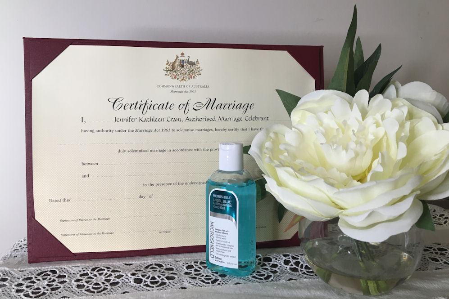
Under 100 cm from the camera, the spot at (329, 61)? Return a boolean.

True

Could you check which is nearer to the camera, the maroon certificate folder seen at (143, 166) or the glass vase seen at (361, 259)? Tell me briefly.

the glass vase

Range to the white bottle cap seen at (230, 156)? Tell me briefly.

Roughly 43.9 cm from the viewpoint.

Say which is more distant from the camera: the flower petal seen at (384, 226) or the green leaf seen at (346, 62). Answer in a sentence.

The green leaf sits farther back.

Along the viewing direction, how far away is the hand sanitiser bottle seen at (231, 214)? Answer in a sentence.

The depth is 43.7 cm.

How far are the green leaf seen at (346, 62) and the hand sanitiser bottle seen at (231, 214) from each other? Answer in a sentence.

It's about 18.7 cm.

